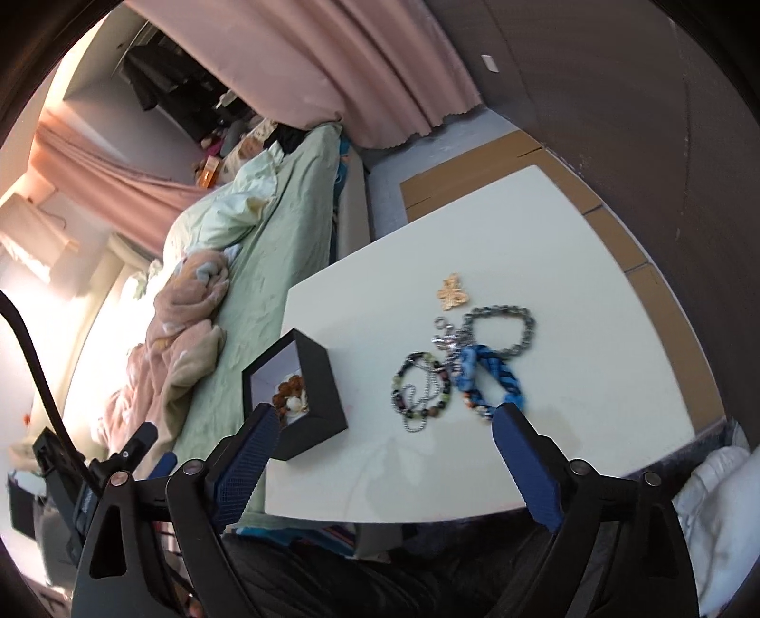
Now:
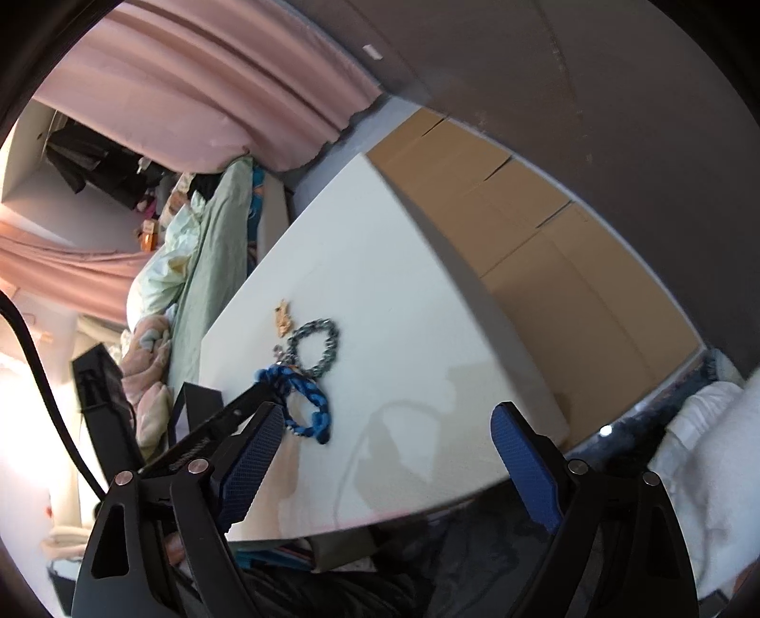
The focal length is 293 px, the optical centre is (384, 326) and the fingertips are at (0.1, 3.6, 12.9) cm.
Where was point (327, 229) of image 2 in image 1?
[505, 225]
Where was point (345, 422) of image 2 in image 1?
[538, 406]
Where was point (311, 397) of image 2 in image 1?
[503, 378]
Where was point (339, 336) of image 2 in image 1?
[534, 327]
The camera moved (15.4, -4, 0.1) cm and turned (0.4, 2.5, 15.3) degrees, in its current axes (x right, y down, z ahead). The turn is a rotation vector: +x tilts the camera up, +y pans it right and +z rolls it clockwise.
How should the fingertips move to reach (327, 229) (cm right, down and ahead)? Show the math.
In image 1: (505, 225)
Lens distortion: too large to triangulate
Depth by eye ~ 30.6 cm
Right of the camera ~ -6.2 cm
Down from the camera ~ -10.6 cm
Offset = (right, down, depth) - fingertips = (-6.2, -10.6, 30.6) - (0.1, 3.6, 12.9) = (-6.3, -14.2, 17.7) cm
Between the fingers? no
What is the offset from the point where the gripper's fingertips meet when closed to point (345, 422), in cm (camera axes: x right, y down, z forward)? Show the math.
In image 1: (538, 406)
Lens distortion: too large to triangulate
Depth by eye ~ 20.5 cm
Right of the camera ~ -2.8 cm
Down from the camera ~ 7.0 cm
Offset = (right, down, depth) - fingertips = (-2.8, 7.0, 20.5) - (0.1, 3.6, 12.9) = (-2.9, 3.4, 7.6) cm
Between the fingers? no
